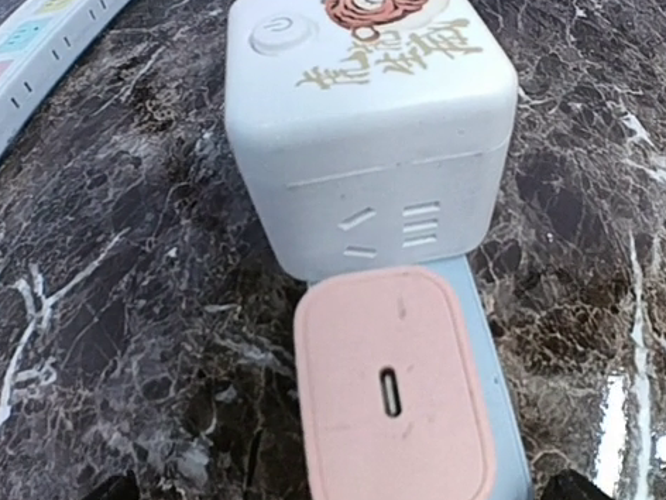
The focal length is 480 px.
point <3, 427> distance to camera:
14.3 cm
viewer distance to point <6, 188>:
21.0 cm
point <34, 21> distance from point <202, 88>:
14.9 cm
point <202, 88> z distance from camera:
22.5 cm
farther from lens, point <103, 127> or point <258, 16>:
point <103, 127>
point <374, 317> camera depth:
7.7 cm
